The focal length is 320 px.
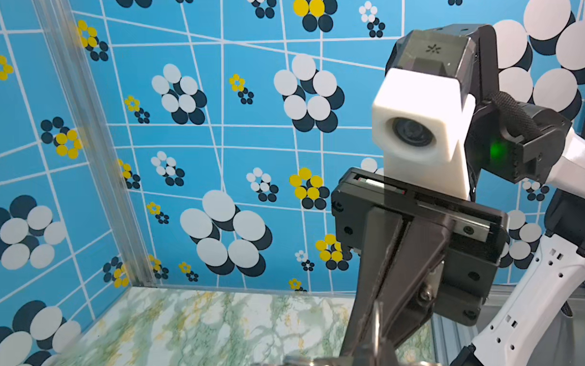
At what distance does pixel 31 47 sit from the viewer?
27.45 inches

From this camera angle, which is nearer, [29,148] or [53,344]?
[29,148]

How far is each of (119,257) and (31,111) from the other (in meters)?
0.34

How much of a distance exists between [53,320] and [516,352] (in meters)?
0.81

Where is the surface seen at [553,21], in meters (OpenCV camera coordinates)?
(0.461, -0.271, 0.472)

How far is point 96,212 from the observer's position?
0.83m

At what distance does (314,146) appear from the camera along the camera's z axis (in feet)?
2.33

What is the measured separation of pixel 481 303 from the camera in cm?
14.9

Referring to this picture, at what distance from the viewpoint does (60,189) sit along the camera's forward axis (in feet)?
2.47

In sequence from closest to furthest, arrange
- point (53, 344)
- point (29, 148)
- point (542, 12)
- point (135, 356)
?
point (542, 12) → point (135, 356) → point (29, 148) → point (53, 344)

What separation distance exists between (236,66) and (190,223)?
0.40m

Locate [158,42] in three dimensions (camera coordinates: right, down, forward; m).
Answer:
(-0.250, -0.259, 0.705)

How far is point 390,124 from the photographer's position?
0.419 ft

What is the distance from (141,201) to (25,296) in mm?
259

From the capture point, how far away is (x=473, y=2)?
1.643 ft

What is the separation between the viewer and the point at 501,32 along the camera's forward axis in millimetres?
507

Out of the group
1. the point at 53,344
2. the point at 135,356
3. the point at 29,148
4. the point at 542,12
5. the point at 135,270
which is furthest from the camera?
the point at 135,270

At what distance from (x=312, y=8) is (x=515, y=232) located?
24.06 inches

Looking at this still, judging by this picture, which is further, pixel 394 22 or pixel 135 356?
pixel 135 356

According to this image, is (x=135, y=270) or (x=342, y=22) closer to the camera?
(x=342, y=22)

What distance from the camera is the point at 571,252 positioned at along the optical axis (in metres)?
0.33

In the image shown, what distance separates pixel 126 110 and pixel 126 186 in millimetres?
176

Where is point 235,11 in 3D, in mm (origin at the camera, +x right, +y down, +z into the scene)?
(-99, -301, 637)
